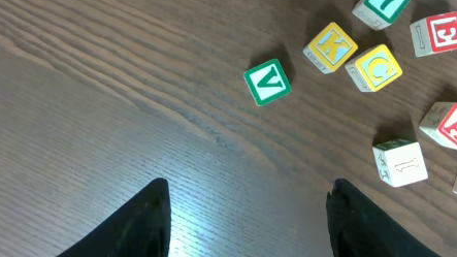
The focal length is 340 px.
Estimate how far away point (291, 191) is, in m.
0.29
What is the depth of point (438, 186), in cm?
29.6
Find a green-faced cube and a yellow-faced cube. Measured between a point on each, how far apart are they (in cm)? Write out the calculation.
Green-faced cube: at (381, 6), depth ≈ 27.2 cm
Yellow-faced cube: at (373, 68), depth ≈ 27.1 cm
Gap in the image plane ≈ 5.1 cm
Depth gap = 27.2 - 27.1 = 0.1 cm
Total distance = sqrt(gap in the image plane^2 + depth gap^2) = sqrt(5.1^2 + 0.1^2) = 5.1 cm
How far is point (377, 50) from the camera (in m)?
0.27
